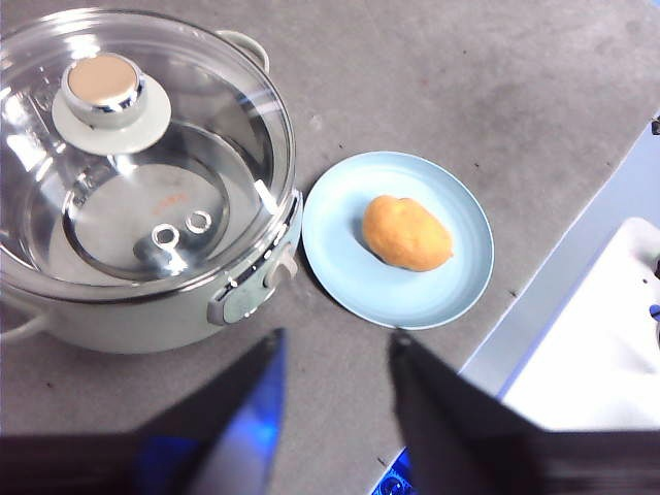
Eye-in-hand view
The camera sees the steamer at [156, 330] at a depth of 334 mm.
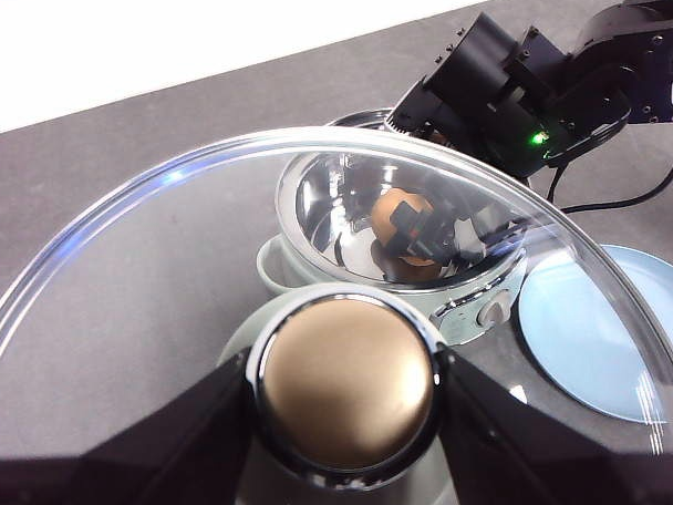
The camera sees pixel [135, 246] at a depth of 619 mm.
